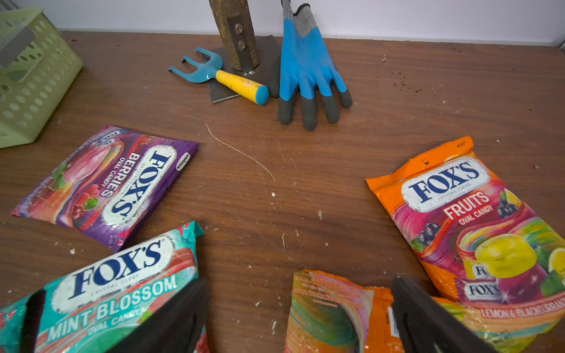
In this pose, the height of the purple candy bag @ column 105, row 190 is 1.0 inches.
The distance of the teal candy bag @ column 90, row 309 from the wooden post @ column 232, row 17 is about 13.5 inches.
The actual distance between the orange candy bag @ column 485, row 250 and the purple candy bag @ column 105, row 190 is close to 15.3 inches.
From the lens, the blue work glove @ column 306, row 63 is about 12.5 inches away.
